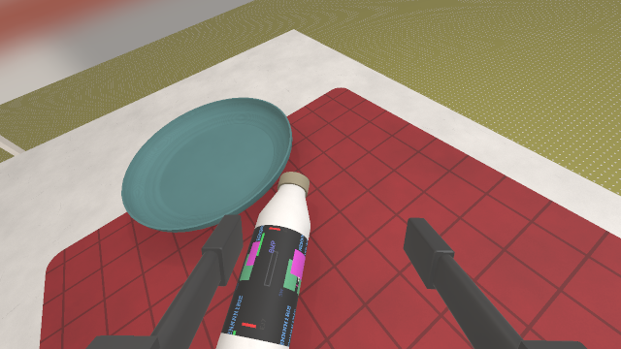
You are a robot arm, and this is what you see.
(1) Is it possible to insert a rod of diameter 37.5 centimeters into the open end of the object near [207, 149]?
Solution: no
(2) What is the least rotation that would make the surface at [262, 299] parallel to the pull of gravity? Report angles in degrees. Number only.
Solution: 74
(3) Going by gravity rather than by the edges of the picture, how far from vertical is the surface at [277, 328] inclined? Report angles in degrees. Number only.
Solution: 37
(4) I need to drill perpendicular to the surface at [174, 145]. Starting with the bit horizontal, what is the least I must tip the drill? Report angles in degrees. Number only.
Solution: 66
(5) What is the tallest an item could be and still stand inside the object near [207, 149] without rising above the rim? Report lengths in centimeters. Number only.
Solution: 2.5
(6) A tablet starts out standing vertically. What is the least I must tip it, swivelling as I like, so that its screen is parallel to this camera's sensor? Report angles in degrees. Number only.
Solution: 50
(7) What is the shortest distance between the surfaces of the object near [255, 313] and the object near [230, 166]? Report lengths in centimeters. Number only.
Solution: 0.7
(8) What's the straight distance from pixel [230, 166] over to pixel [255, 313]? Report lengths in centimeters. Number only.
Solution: 19.2
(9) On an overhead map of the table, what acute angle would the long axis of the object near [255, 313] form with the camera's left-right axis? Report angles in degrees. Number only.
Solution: 80
